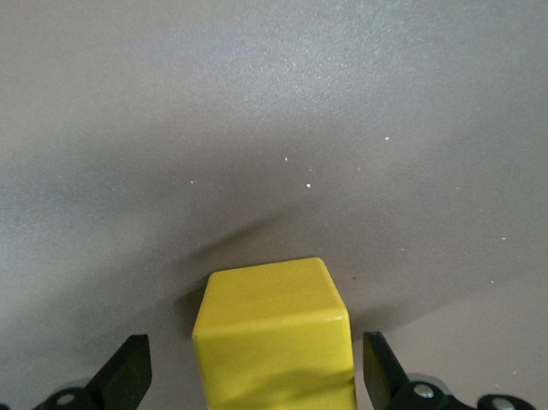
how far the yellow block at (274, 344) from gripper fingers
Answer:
0.039 m
